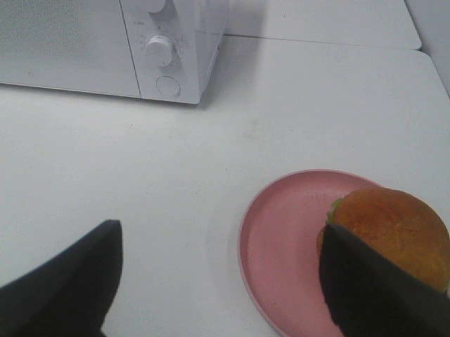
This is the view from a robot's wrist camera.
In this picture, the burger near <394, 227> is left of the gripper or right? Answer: right
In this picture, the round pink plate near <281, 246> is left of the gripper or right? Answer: right
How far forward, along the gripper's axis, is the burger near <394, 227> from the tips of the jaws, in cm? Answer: 13 cm
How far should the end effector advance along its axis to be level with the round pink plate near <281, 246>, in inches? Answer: 9 in
